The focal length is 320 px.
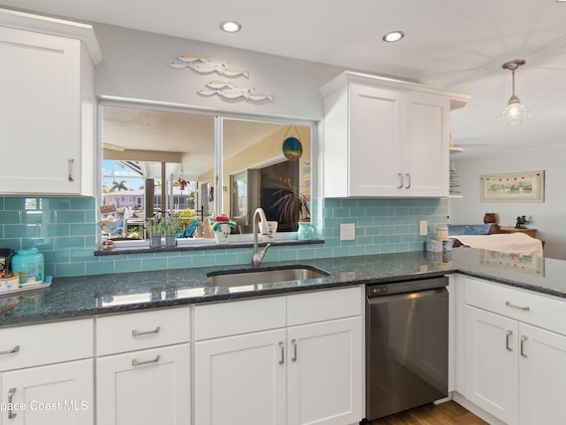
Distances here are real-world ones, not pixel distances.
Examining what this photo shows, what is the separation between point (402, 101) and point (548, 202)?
6323mm

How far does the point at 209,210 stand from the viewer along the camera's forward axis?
2246 mm

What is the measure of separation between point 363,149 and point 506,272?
3.67ft

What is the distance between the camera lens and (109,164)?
6.45ft

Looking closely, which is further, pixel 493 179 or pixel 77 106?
pixel 493 179

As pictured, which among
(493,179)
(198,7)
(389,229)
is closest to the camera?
(198,7)

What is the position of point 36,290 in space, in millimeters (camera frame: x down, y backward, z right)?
(377, -1493, -1199)

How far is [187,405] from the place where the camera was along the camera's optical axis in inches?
55.6

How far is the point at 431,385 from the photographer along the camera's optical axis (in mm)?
1942

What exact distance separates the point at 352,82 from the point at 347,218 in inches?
39.1

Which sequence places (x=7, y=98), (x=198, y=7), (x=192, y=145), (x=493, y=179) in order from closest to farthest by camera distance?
(x=7, y=98)
(x=198, y=7)
(x=192, y=145)
(x=493, y=179)

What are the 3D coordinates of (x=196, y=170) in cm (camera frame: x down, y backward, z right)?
(-30, -222, -61)

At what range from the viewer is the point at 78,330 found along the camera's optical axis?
1243 mm

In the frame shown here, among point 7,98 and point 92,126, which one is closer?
point 7,98

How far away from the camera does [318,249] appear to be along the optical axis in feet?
7.92

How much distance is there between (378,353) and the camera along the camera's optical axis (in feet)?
5.86

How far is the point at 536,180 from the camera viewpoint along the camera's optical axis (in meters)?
6.79

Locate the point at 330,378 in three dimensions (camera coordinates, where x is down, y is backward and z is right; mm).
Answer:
(885, -1702, 253)

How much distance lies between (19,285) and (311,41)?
2.15 metres

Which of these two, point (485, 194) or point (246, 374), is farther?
point (485, 194)

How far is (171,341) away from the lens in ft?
4.55

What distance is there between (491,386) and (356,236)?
122 cm

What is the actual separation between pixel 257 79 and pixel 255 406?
2000 mm
